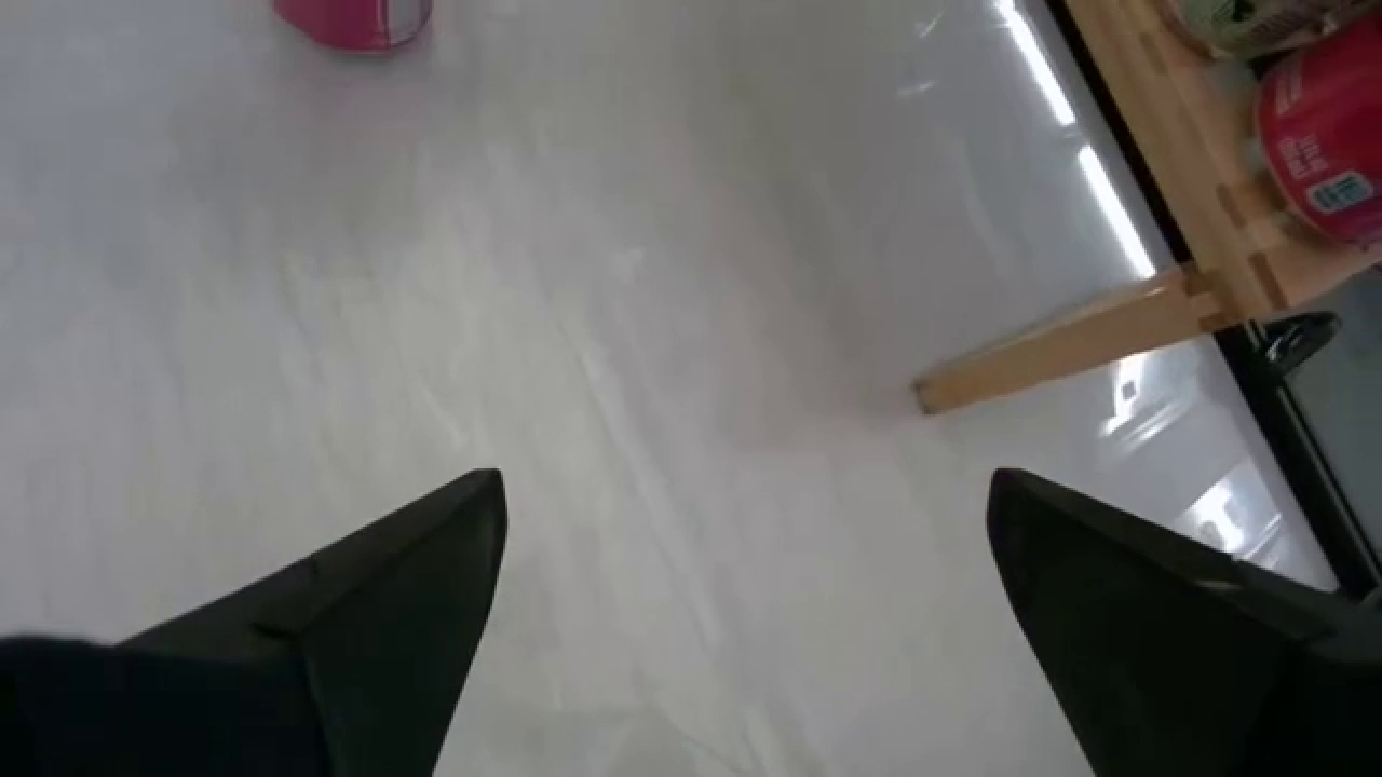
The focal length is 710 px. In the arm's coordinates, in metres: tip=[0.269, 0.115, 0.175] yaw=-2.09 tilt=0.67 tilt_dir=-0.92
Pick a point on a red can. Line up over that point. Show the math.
Red can: at (1322, 89)
Going straight down, the gripper lands at: (574, 545)
Error right in the image ~ 0.183 m
Error up in the image ~ 0.125 m
Image right, in the arm's axes = (cos(yaw), sin(yaw)) = (cos(-2.09), sin(-2.09)) = (-0.496, -0.868)
Image up, in the arm's axes = (-sin(yaw), cos(yaw)) = (0.868, -0.496)
Move = error right * image right + error up * image up = 0.183 * (-0.496, -0.868) + 0.125 * (0.868, -0.496) = (0.018, -0.221) m
Target = tip + move = (0.269, 0.115) + (0.018, -0.221) = (0.287, -0.106) m
Length of the move = sqrt(0.018**2 + (-0.221)**2) = 0.222 m
Lined up already (within 0.02 m)? 0.222 >= 0.02, so no
